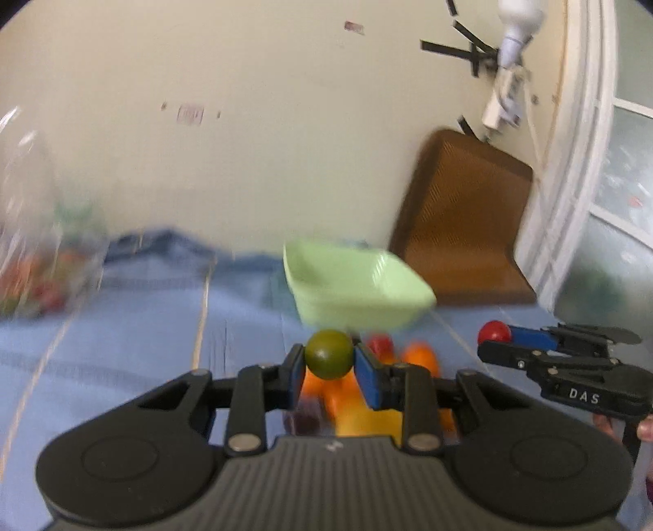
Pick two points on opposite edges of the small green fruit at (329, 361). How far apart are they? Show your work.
Real span ≈ 2.4 cm
Edge pixels: (329, 329), (329, 380)
Apparent span = 380 - 329 = 51 px
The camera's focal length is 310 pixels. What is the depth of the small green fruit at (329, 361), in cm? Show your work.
Distance from the camera = focal length · real span / apparent span = 310 · 2.4 / 51 = 14.6 cm
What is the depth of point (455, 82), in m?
0.422
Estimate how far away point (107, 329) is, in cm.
24.7
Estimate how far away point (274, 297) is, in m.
0.377
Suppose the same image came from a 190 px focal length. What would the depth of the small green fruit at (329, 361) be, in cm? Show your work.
Distance from the camera = focal length · real span / apparent span = 190 · 2.4 / 51 = 8.9 cm
